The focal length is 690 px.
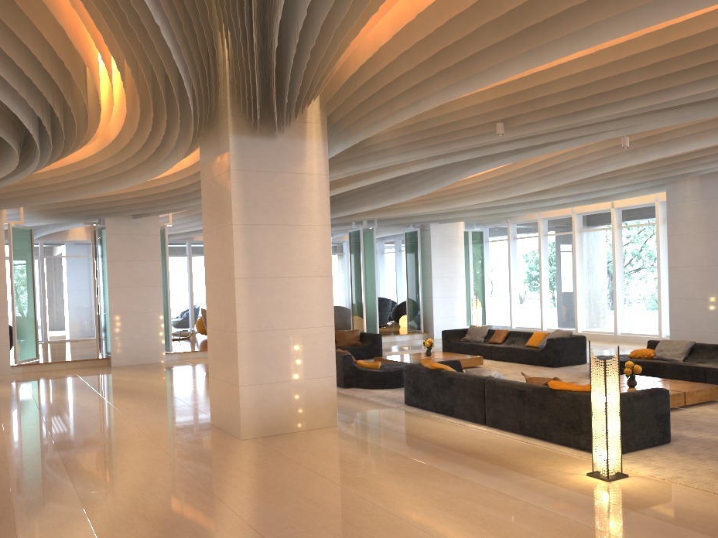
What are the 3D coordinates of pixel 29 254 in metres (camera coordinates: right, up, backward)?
(-7.81, 0.33, -16.65)

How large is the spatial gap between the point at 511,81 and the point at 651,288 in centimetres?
1105

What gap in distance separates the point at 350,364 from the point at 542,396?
4770 millimetres

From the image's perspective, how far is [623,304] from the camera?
57.8 feet

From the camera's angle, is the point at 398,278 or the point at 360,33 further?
the point at 398,278

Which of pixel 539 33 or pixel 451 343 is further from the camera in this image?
pixel 451 343

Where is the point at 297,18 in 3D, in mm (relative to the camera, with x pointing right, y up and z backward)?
(-446, 1827, -5110)

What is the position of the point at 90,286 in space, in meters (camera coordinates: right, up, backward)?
(-9.02, -0.60, -23.48)

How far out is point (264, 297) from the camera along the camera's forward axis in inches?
320

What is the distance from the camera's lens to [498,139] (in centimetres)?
855

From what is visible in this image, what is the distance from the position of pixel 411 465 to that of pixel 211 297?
3.65m

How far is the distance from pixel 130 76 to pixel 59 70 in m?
2.59

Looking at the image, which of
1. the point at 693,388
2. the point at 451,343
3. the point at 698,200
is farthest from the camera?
the point at 451,343

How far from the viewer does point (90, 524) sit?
5240 mm

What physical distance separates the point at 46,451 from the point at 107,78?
15.6 ft

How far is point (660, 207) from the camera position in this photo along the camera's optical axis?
16.4 metres

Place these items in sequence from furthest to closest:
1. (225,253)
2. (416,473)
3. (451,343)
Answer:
(451,343) > (225,253) > (416,473)

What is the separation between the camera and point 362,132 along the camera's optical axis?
8371 mm

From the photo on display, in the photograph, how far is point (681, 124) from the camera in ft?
30.5

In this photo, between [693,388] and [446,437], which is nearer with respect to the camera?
[446,437]

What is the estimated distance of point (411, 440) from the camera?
7525 millimetres

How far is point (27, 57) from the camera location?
6153 millimetres

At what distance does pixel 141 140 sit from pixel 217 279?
243 cm
